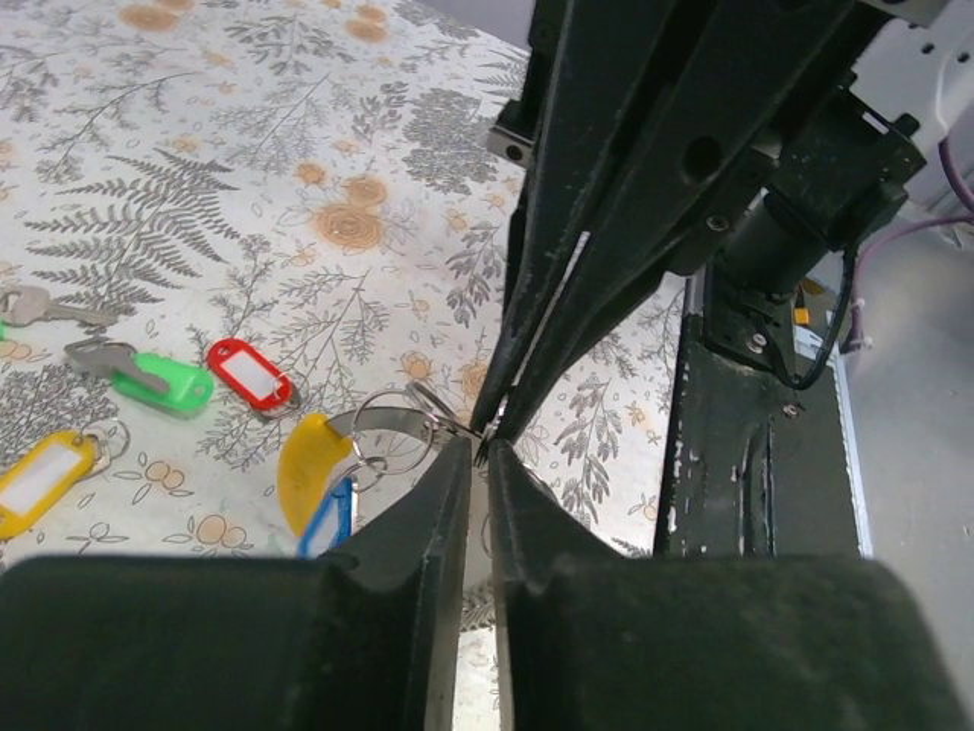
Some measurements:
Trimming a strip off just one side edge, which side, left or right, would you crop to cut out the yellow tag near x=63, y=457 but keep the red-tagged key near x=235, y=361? left
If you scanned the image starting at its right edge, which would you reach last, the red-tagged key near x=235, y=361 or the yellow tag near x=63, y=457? the yellow tag
